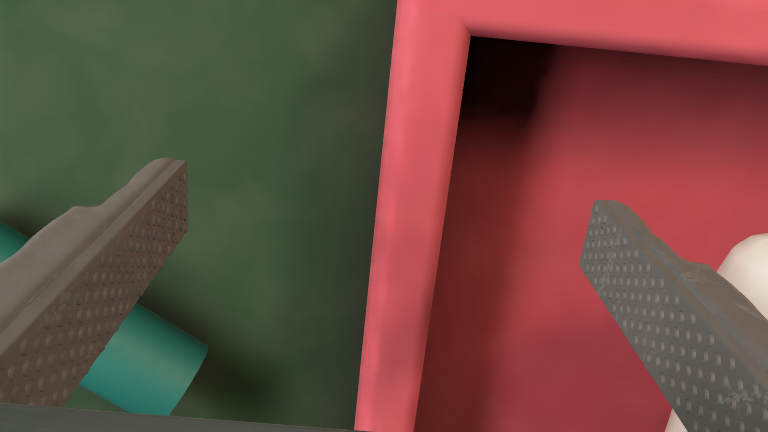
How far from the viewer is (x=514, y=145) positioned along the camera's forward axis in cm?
30.4

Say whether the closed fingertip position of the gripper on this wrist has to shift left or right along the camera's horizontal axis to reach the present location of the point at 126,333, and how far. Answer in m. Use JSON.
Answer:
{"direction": "left", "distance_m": 0.127}

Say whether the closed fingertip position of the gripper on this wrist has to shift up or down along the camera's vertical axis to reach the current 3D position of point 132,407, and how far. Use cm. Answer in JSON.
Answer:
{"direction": "down", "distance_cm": 9.5}

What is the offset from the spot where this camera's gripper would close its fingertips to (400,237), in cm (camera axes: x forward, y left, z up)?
(6.1, -0.5, -0.9)

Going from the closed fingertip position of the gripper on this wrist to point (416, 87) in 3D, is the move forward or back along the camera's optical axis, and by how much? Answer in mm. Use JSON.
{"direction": "forward", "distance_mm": 37}

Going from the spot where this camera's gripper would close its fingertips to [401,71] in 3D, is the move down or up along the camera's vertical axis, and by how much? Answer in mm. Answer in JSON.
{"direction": "up", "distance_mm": 55}

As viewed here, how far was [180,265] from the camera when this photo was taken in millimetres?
340

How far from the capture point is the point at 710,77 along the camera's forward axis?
0.959 feet

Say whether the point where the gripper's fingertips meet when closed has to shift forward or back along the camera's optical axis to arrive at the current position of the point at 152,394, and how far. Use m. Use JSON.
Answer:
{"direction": "forward", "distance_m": 0.106}

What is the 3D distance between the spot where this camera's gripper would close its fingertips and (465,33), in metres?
0.080

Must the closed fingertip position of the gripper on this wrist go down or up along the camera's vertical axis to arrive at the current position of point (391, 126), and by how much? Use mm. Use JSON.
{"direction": "up", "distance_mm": 35}

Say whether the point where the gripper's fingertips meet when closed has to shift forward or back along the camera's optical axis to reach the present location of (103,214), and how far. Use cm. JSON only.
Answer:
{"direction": "back", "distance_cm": 5.4}

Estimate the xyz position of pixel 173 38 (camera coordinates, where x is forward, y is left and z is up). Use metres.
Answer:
(0.297, 0.097, 0.082)

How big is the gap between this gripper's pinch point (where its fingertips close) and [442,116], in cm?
6.0

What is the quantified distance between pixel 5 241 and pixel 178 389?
108 mm

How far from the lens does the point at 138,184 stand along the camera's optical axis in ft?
0.577

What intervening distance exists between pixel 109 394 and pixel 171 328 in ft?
0.138

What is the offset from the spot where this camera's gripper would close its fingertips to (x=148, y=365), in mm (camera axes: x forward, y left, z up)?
(105, 116, -73)

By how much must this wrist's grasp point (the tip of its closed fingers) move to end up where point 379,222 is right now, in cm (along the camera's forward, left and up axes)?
(6.5, 0.4, -0.3)
